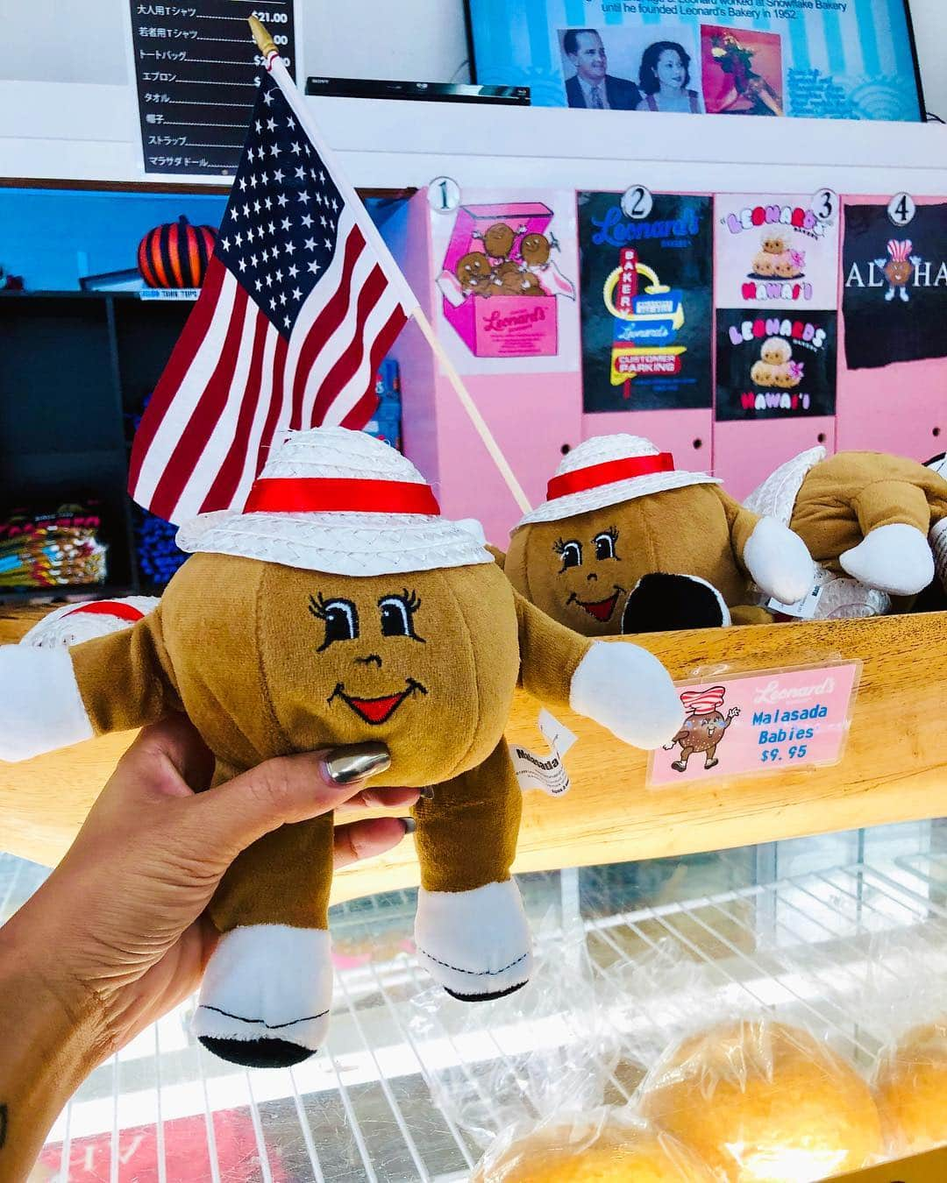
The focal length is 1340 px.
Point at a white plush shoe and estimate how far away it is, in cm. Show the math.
Pixel: (267, 995)
Edge pixels: (229, 1060), (305, 929)
Apparent size = sqrt((305 - 229)^2 + (1060 - 929)^2) = 151 px
True size ≈ 6.0 cm
Distance = focal length * true size / apparent size = 1340 * 6.0 / 151 = 53.2 cm
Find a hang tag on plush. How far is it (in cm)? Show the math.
Pixel: (548, 763)
Edge pixels: (537, 788), (555, 717)
Apparent size = sqrt((555 - 537)^2 + (788 - 717)^2) = 73 px
True size ≈ 3.5 cm
Distance = focal length * true size / apparent size = 1340 * 3.5 / 73 = 64.2 cm
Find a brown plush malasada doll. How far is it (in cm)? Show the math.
Pixel: (646, 544)
Edge pixels: (514, 530), (812, 568)
Apparent size = sqrt((812 - 514)^2 + (568 - 530)^2) = 300 px
True size ≈ 16.5 cm
Distance = focal length * true size / apparent size = 1340 * 16.5 / 300 = 73.7 cm
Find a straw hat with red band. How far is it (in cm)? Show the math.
Pixel: (338, 513)
Edge pixels: (185, 522), (479, 524)
Apparent size = sqrt((479 - 185)^2 + (524 - 522)^2) = 294 px
True size ≈ 12.0 cm
Distance = focal length * true size / apparent size = 1340 * 12.0 / 294 = 54.7 cm
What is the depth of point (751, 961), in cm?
84.0
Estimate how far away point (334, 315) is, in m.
0.774
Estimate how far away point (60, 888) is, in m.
0.561
